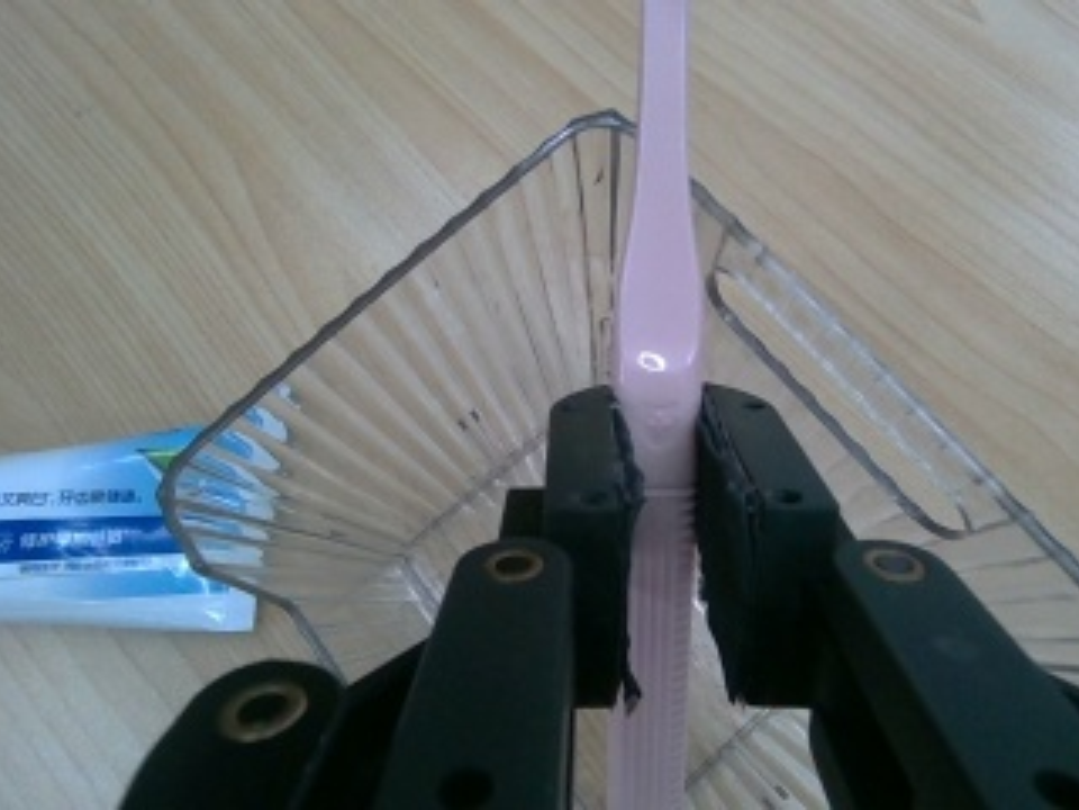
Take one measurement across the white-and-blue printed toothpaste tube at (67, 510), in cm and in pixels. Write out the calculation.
Physical span ≈ 4.6 cm
Edge pixels: (67, 450), (67, 622)
Apparent span = 622 − 450 = 172 px
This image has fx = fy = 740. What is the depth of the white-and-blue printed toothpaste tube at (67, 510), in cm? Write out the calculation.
Depth = focal length × physical span ÷ apparent span = 740 × 4.6 ÷ 172 = 19.8 cm
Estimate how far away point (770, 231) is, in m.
0.232
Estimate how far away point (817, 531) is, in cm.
7.4
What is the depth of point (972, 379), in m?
0.216
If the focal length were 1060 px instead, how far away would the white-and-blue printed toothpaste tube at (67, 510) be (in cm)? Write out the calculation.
Depth = focal length × physical span ÷ apparent span = 1060 × 4.6 ÷ 172 = 28.3 cm
